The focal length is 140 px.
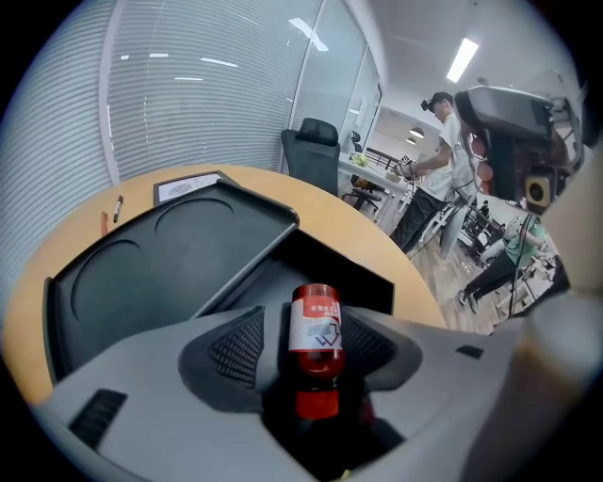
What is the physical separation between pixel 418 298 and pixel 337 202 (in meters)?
0.314

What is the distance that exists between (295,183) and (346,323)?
449 mm

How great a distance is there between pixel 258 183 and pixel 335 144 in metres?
0.962

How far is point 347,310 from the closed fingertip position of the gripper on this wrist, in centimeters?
3.4

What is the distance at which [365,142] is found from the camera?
9.338 ft

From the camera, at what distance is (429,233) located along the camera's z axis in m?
2.276

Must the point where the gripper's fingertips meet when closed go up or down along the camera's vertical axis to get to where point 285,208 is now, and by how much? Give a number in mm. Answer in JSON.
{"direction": "up", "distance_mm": 89}

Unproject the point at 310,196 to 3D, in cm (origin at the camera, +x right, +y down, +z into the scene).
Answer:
(2.1, -12.7, 39.6)

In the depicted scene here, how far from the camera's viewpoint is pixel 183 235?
0.354ft

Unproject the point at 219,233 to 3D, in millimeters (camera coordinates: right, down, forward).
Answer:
(-79, -6, 122)

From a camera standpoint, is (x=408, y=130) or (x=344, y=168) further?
(x=408, y=130)

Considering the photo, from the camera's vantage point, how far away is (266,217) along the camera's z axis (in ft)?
0.499

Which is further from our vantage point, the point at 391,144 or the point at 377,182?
the point at 391,144

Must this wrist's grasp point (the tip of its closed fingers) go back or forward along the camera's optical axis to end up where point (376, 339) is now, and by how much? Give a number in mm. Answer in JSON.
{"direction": "back", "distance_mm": 56}

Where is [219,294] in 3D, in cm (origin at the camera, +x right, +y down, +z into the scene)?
(-5.6, 3.6, 8.4)

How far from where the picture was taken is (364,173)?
3.442 feet

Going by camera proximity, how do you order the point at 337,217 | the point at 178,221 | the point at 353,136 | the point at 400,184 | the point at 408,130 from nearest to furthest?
1. the point at 178,221
2. the point at 337,217
3. the point at 400,184
4. the point at 353,136
5. the point at 408,130

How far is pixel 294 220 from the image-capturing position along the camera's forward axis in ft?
0.503

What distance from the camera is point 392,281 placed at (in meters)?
0.216

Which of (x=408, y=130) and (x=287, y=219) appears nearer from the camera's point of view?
(x=287, y=219)

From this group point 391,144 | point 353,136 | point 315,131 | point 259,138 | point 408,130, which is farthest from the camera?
point 391,144

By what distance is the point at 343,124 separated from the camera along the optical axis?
153.3 centimetres

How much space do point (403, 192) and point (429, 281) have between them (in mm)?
1163

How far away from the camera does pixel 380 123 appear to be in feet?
10.460

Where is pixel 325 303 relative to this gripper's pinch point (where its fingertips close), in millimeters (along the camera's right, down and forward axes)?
(11, 0, 3)

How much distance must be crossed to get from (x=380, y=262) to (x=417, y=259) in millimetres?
1952

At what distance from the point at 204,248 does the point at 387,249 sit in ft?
1.050
